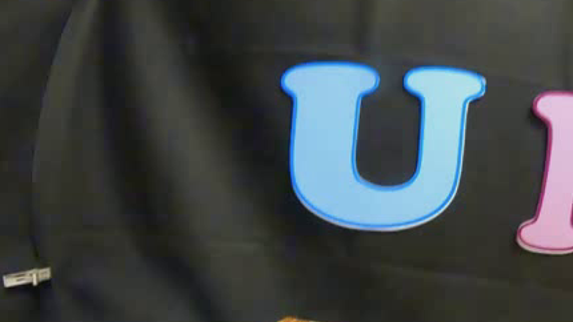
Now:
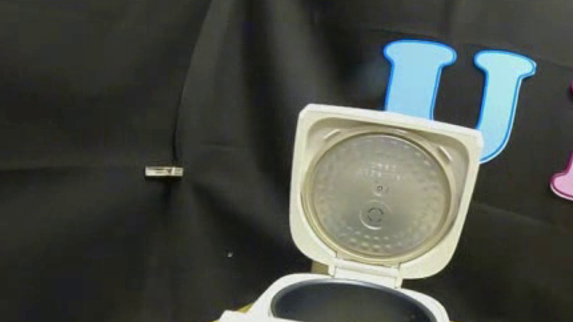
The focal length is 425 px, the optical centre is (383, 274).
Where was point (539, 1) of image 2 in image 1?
[480, 0]
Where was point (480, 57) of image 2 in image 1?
[411, 79]
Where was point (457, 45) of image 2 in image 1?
[379, 65]
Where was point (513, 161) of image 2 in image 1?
[468, 212]
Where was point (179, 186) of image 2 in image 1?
[49, 293]
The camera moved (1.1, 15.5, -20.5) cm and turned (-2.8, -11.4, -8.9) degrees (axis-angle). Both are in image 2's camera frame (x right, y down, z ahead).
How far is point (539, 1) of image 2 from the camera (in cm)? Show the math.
Match in image 1: (480, 0)
Lens distortion: too large to triangulate
Estimated depth ~ 69.6 cm
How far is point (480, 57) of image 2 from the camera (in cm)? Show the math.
Match in image 1: (411, 79)
Lens distortion: too large to triangulate
Estimated depth ~ 78.3 cm
